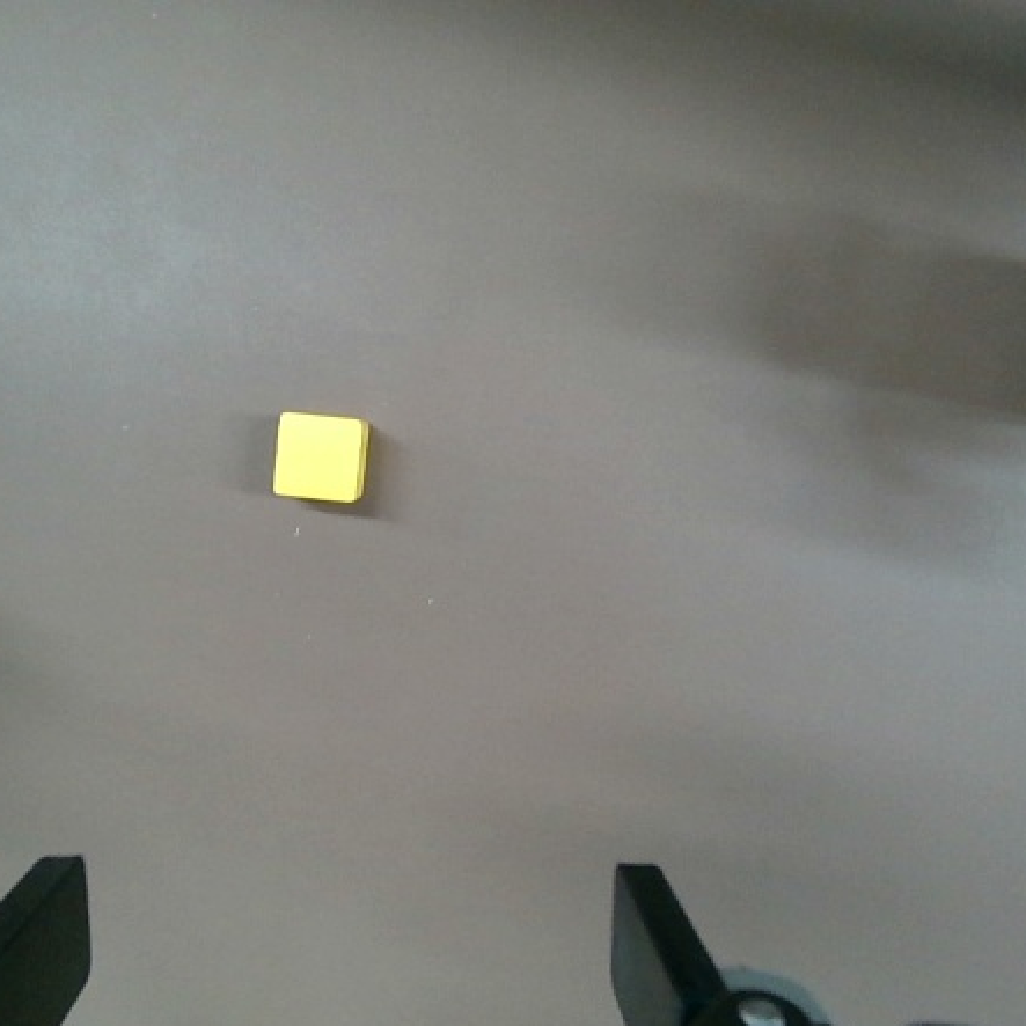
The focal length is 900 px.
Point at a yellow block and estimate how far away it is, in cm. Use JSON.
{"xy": [323, 450], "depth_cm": 53.3}
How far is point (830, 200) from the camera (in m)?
0.554
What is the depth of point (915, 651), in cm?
58.8
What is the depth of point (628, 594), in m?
0.589
